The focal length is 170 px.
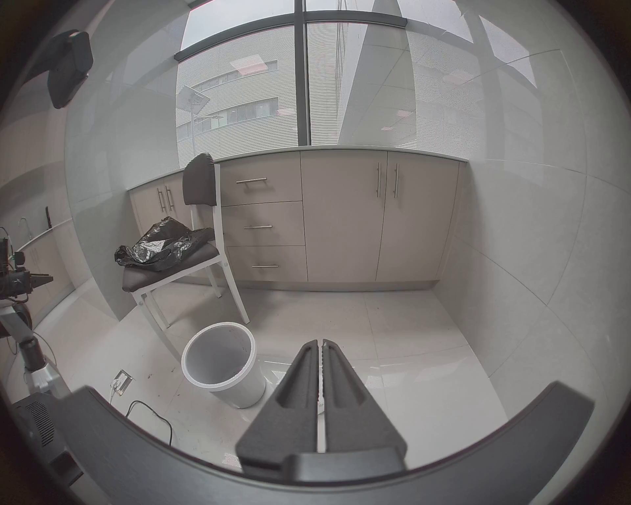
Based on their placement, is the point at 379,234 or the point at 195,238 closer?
the point at 195,238

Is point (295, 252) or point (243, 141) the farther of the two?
point (243, 141)

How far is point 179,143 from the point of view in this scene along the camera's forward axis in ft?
3.70

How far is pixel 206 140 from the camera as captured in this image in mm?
1106

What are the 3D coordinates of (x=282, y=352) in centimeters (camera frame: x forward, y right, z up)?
(66.2, -13.6, -43.0)

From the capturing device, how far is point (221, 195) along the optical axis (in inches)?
30.14

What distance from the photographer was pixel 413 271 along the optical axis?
856 millimetres

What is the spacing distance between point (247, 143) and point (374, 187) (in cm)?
104.8

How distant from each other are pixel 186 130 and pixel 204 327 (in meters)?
1.62

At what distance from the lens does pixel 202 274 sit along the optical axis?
40.23 inches

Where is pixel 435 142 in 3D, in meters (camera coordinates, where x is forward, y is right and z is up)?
(0.780, 0.732, 0.663)

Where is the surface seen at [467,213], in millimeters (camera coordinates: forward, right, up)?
(627, 722, 183)

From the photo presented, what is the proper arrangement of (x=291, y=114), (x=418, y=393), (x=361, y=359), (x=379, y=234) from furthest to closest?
(x=291, y=114)
(x=379, y=234)
(x=361, y=359)
(x=418, y=393)

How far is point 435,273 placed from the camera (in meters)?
0.85

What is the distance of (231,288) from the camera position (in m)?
0.71

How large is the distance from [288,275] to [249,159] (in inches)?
24.47

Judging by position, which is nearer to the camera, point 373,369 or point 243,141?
point 373,369

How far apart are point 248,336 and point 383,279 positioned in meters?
0.73

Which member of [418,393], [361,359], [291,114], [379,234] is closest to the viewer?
[418,393]

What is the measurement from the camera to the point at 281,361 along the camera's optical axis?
622 mm

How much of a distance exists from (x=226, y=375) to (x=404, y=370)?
2.268 feet

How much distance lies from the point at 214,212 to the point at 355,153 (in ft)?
2.00

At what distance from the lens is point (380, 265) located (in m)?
0.86
